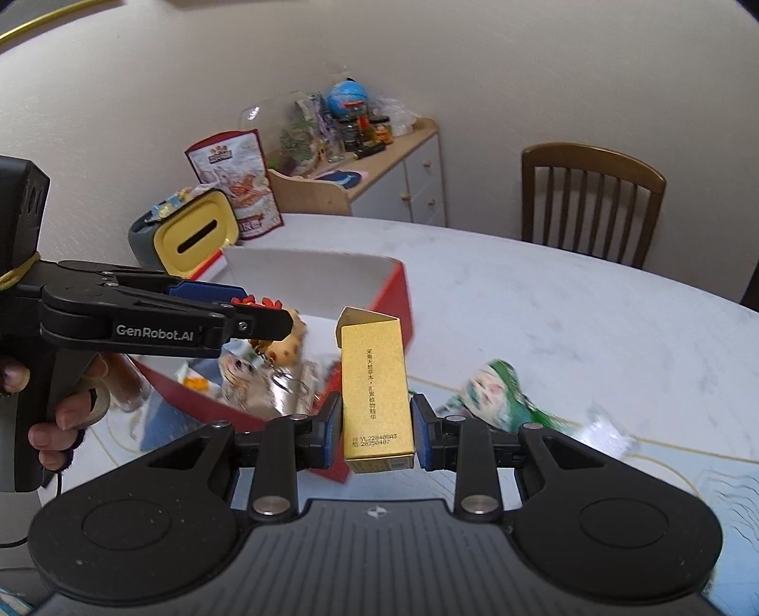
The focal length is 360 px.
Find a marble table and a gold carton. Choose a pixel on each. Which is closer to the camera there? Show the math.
Marble table: pixel (569, 294), depth ≈ 43.5 cm
Gold carton: pixel (377, 398), depth ≈ 13.6 cm
Comparison: 13.6 < 43.5
Closer: gold carton
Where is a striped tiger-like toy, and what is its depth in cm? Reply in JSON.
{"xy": [237, 374], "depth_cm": 38.2}
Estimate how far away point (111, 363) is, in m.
0.368
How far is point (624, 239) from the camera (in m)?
0.875
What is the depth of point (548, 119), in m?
0.862
